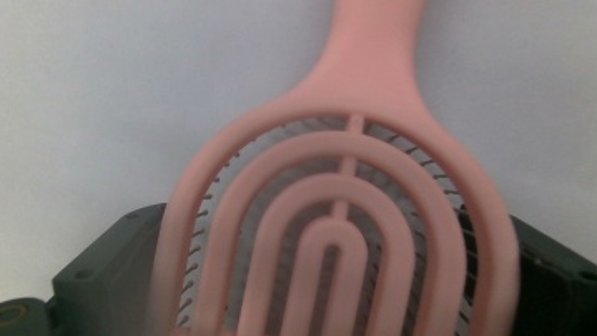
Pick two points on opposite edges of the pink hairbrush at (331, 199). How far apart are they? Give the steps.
Physical span: about 6.7 cm
Endpoints: (170, 199), (501, 199)
Span in pixels = 501 - 170 = 331 px
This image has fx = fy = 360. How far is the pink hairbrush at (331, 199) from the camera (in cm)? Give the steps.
Distance = focal length * physical span / span in pixels = 360 * 6.7 / 331 = 7.3 cm
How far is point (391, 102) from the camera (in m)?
0.074
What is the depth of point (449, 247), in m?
0.068
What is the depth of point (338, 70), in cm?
7.6
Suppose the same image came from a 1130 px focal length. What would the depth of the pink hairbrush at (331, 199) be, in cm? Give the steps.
Distance = focal length * physical span / span in pixels = 1130 * 6.7 / 331 = 22.9 cm
